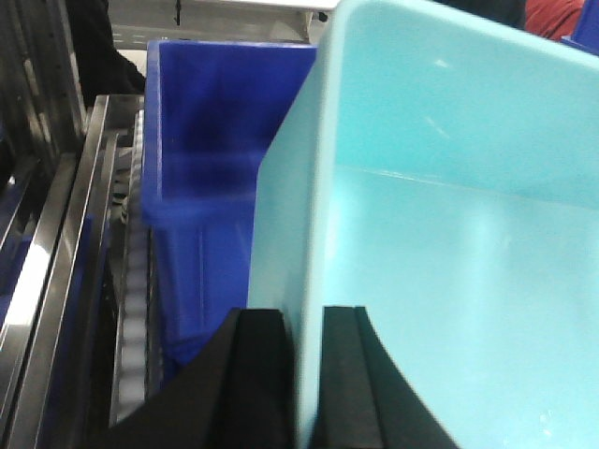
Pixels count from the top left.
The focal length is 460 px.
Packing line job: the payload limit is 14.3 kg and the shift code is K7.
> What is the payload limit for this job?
14.3 kg
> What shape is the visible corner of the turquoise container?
Rounded.
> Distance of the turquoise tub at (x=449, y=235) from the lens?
I'd say 204mm.
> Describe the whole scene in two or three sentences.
A large, smooth turquoise container fills the right side of the view, with dark gripper fingers at the bottom edge in front of it. Behind it is a deep blue plastic bin, and metal rails run along the left side.
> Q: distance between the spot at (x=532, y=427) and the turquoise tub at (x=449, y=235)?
roughly 84mm
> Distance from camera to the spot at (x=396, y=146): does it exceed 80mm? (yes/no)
yes
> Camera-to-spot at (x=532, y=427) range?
I'd say 191mm.
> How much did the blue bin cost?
Can't tell from the photo.
